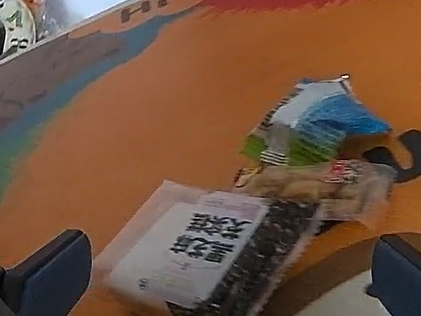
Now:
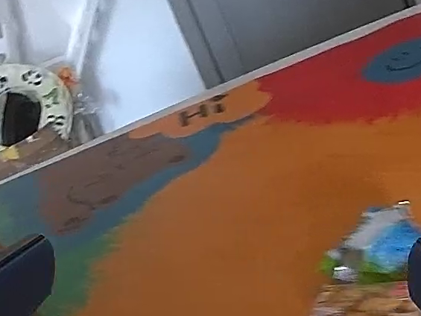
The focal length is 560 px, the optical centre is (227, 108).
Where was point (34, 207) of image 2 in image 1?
out of view
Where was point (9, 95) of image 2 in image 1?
out of view
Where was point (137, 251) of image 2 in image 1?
[58, 146]
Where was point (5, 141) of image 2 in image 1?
out of view
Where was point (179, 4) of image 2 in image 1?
out of view
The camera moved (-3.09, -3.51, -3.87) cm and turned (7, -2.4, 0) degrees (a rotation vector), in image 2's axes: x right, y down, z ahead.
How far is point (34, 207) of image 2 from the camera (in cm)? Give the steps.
Match in image 1: out of view, so can't triangulate
Estimated depth ≈ 53.0 cm
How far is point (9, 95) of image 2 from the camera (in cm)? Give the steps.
Match in image 1: out of view, so can't triangulate
Estimated depth ≈ 173.0 cm
